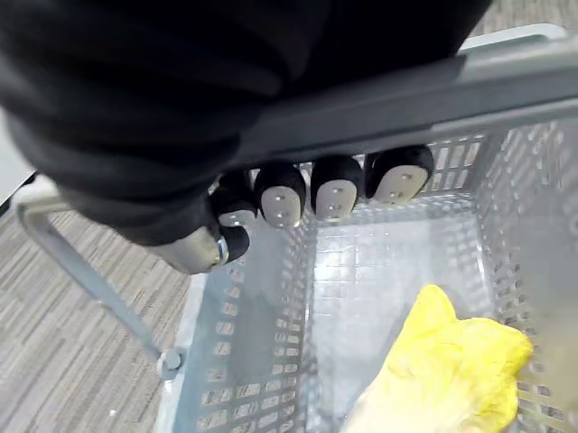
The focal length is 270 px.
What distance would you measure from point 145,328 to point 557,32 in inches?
13.82

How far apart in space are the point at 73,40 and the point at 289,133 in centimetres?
4.9

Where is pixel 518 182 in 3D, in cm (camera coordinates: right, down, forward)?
(20.2, -3.8, 23.3)

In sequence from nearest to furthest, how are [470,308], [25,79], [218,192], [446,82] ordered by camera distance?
[25,79], [446,82], [218,192], [470,308]

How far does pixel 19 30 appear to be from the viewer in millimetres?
37

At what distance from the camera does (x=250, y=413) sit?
0.220 metres

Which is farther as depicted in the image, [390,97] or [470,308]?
[470,308]

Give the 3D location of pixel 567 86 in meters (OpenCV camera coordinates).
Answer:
(0.065, -0.032, 0.061)

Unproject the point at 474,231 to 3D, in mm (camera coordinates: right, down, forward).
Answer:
(230, 5, 328)

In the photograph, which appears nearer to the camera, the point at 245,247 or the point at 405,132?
the point at 405,132

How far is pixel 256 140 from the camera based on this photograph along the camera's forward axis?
7.8 cm

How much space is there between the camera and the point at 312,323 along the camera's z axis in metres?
0.345

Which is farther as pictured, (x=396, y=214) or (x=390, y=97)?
(x=396, y=214)

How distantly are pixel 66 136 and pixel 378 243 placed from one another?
36.2 cm

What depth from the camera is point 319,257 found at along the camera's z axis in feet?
1.251

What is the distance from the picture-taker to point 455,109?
0.067 m

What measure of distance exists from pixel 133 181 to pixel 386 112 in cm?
6.1

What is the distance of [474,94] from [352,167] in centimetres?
3.3

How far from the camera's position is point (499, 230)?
27.3cm

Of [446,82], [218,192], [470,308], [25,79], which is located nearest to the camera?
[25,79]

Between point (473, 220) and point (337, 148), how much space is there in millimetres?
340

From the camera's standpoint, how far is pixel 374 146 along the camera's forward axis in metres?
0.079

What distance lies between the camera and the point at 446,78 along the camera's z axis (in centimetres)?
6.2
